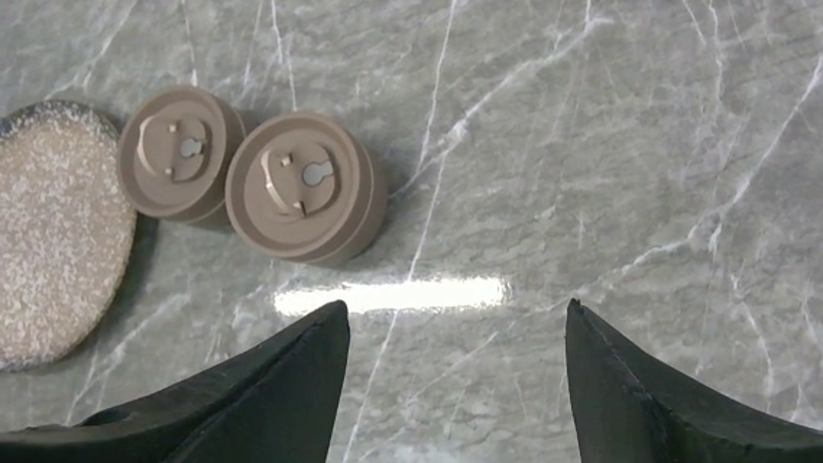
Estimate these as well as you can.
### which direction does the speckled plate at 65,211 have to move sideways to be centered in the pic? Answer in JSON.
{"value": "right"}

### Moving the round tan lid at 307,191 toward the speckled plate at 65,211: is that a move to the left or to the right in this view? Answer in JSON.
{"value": "left"}

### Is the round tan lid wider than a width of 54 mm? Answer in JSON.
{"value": true}

